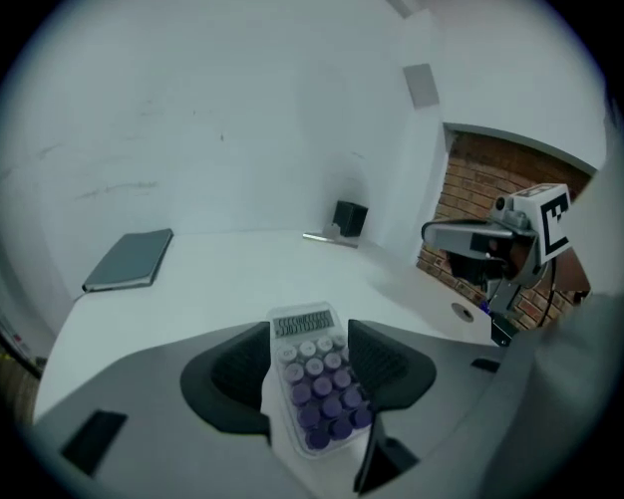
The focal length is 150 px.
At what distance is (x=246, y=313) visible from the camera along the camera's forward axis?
0.213m

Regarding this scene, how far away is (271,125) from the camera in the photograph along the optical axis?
1.196 ft

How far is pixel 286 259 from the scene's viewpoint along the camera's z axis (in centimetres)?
37.0

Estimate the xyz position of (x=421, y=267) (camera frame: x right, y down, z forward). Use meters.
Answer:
(0.767, 0.125, 0.922)

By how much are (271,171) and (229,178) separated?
128 millimetres

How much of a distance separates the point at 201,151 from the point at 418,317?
659 mm

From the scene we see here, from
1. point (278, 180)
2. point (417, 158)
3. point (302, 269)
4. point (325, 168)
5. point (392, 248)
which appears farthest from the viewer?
point (392, 248)

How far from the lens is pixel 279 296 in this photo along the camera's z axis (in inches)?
10.20

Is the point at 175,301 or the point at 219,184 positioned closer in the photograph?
the point at 175,301

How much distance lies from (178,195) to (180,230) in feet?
0.341

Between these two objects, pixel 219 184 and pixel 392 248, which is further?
pixel 392 248

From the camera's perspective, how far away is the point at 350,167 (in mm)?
562

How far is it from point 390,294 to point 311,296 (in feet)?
0.616

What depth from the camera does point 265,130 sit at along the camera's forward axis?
365 millimetres

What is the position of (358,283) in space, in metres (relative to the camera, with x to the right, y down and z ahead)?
(0.108, 0.079, 0.336)

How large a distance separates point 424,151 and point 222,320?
1070mm

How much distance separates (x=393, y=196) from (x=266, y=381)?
95.3 cm

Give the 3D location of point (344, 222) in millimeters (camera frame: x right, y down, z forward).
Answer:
(126, -105, 573)

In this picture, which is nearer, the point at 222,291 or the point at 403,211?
the point at 222,291

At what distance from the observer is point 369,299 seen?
0.962 feet

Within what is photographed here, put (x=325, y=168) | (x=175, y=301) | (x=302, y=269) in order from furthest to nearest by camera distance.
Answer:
1. (x=325, y=168)
2. (x=302, y=269)
3. (x=175, y=301)

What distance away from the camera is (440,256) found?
2.643 ft

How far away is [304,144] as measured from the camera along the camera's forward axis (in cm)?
43.8
